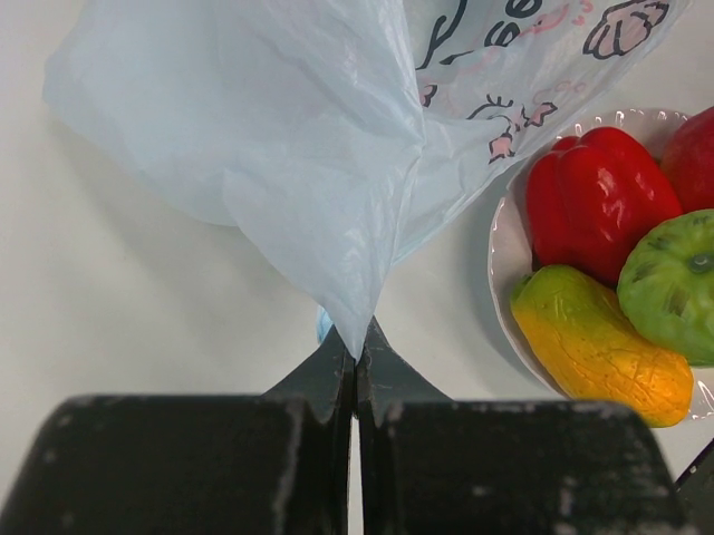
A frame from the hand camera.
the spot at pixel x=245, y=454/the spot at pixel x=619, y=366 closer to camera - The spot at pixel x=245, y=454.
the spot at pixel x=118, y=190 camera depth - 12.6 inches.
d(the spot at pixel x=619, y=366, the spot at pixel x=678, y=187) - 4.5 inches.
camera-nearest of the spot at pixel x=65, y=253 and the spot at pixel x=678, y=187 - The spot at pixel x=678, y=187.
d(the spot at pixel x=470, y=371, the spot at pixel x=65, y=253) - 12.1 inches.
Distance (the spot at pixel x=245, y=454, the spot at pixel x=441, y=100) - 11.2 inches.
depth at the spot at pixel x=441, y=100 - 11.1 inches.
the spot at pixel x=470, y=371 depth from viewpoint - 12.4 inches.
